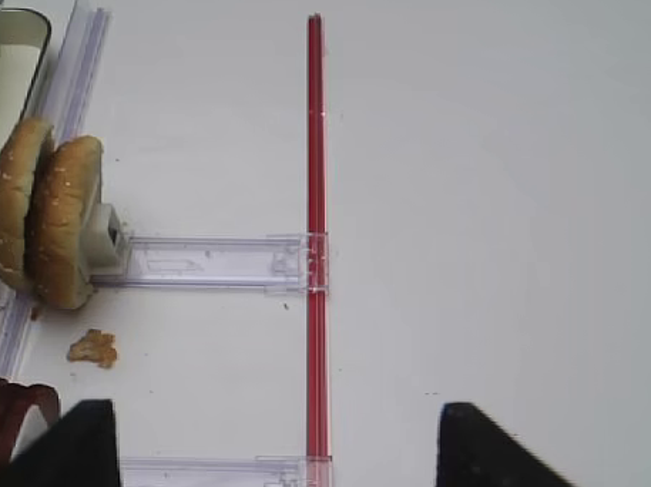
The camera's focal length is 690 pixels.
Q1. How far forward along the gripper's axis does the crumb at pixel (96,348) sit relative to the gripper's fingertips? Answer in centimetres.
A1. 23.0

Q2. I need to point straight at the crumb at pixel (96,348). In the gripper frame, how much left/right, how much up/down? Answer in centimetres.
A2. left 9.6, down 10.4

